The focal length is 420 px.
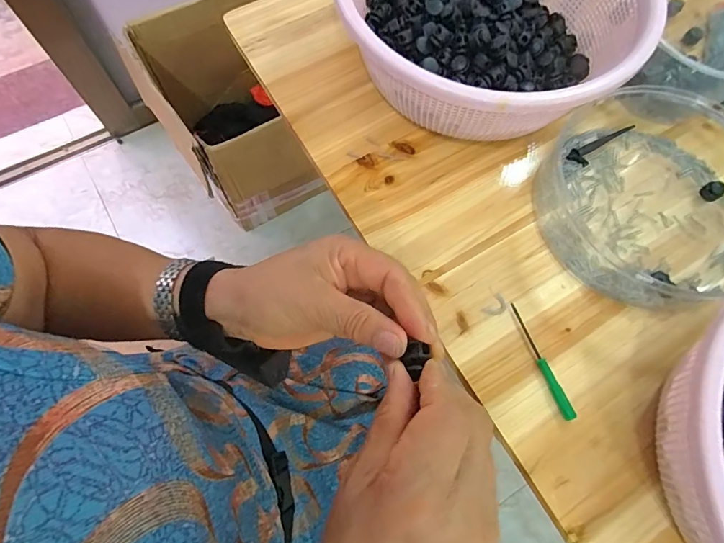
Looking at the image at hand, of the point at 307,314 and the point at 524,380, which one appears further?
the point at 524,380

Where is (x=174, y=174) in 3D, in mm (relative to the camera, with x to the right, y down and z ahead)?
(-571, -296, 1284)

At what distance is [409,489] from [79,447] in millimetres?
146

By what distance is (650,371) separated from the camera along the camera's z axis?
34.8 centimetres

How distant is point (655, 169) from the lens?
41.7cm

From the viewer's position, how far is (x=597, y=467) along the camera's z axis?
1.053ft

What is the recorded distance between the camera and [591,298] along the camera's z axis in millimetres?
368

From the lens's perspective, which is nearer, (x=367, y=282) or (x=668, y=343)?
(x=367, y=282)

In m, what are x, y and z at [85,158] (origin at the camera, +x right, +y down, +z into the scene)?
(-0.858, -0.352, 1.305)

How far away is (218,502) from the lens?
0.266 m

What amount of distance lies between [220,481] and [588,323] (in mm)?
313

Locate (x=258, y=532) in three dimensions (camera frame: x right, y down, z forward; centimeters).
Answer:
(-7.9, 19.9, 32.0)

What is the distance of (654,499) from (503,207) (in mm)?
261

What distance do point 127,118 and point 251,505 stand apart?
4.465ft

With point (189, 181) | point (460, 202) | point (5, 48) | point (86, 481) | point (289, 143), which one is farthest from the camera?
point (5, 48)

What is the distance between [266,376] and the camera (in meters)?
0.312

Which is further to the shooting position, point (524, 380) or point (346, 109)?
point (346, 109)

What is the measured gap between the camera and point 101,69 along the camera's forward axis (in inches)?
49.37

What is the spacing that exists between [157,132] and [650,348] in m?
1.414

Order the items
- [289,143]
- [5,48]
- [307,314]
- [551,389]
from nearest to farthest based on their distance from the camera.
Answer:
[307,314] → [551,389] → [289,143] → [5,48]

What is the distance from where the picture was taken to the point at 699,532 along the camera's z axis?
25.9cm

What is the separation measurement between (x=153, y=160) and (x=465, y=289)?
1.249 meters

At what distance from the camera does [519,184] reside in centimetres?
40.7
